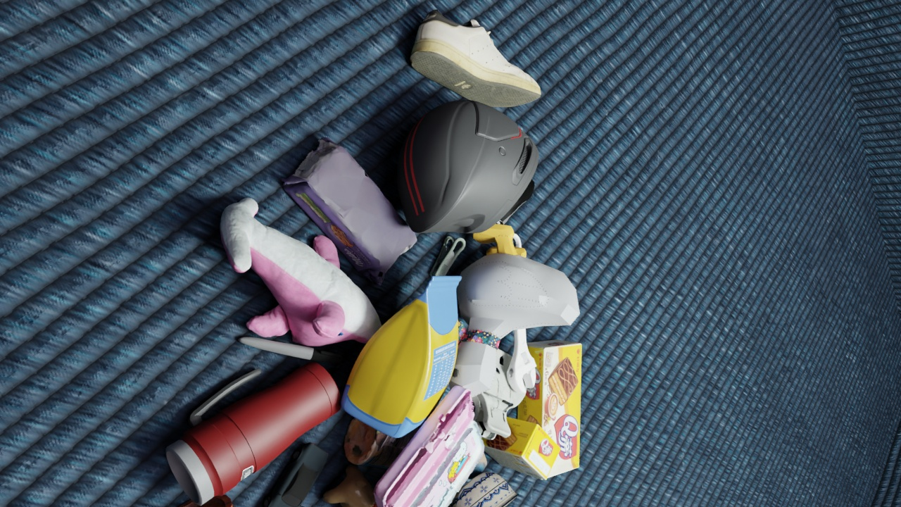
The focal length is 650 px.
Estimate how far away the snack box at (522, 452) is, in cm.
107.8
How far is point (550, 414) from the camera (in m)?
1.133
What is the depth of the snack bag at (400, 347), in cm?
86.8
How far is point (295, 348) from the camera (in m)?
0.818
